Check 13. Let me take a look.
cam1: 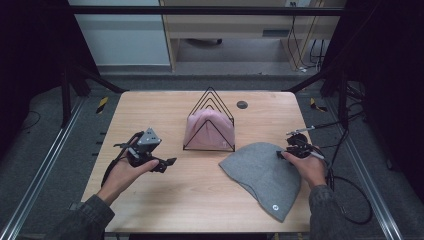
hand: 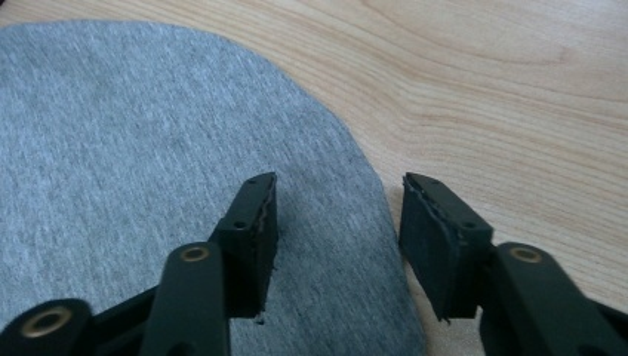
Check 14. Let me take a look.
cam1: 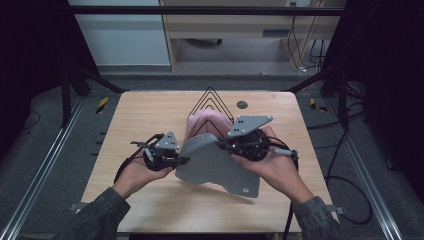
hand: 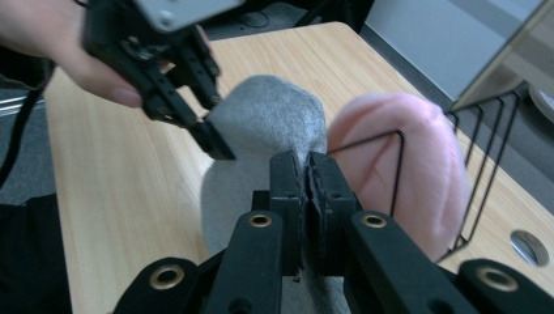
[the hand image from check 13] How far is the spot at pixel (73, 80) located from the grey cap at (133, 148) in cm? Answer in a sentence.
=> I get 4.1 centimeters.
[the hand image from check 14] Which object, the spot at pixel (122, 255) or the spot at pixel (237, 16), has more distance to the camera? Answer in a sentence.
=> The spot at pixel (237, 16) lies farther out.
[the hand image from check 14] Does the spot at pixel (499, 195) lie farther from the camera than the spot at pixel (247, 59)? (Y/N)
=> N
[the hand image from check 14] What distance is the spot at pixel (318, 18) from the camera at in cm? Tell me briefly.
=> Somewhere near 165.6 centimeters.
